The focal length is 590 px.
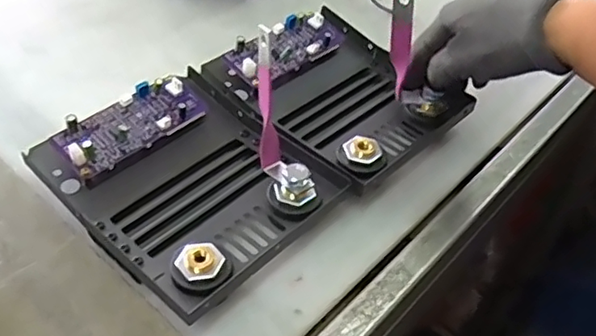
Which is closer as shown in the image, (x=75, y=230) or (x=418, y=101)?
(x=75, y=230)

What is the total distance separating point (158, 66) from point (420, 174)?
0.843ft

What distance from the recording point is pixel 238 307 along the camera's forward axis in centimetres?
37.4

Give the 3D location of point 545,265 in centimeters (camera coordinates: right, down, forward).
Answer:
(43.9, 17.3, 104.5)

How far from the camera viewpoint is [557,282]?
1.04m

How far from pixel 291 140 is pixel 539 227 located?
74.2cm

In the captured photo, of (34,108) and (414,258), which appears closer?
(414,258)

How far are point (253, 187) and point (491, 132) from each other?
22.2 cm

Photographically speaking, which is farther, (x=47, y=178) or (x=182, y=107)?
(x=182, y=107)

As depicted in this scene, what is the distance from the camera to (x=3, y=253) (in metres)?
0.38

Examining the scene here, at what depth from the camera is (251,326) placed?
36.4cm

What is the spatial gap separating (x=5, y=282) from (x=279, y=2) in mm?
400

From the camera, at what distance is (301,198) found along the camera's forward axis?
0.41 metres

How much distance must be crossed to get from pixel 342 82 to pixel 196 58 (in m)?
0.14

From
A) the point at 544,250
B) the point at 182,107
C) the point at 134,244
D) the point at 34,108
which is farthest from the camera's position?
the point at 544,250

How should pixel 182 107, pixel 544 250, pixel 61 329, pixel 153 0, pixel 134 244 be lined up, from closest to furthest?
pixel 61 329
pixel 134 244
pixel 182 107
pixel 153 0
pixel 544 250

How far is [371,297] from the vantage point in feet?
1.23

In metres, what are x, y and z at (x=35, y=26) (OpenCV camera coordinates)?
(-0.263, -0.142, 0.583)

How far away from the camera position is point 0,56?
538 millimetres

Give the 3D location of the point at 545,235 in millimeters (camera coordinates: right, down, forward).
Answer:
(432, 118, 1030)

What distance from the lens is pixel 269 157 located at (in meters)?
0.41

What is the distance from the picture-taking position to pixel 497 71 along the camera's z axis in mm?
406

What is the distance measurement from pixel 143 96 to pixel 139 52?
4.69 inches
